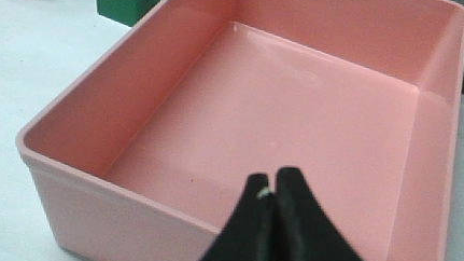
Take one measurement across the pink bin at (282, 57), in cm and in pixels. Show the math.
Physical size ≈ 25.8 cm
Edge pixels: (58, 98), (455, 138)
Size in the image = √((455 - 58)² + (138 - 98)²) = 399 px
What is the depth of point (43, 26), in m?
0.524
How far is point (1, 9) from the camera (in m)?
0.532
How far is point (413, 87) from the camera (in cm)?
54.9
